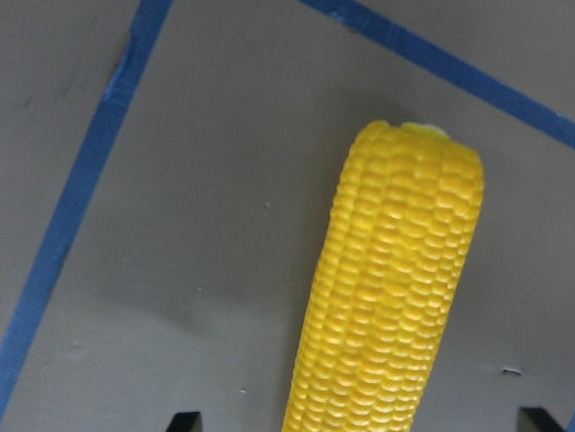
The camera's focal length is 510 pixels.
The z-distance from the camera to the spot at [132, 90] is 7.4 inches.
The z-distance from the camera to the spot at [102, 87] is 7.4 inches.
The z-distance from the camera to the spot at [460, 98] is 8.0 inches.
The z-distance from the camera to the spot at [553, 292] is 8.6 inches.
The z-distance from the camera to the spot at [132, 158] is 7.5 inches.
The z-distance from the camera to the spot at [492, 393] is 8.7 inches.
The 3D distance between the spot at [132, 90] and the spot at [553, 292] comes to 7.5 inches.
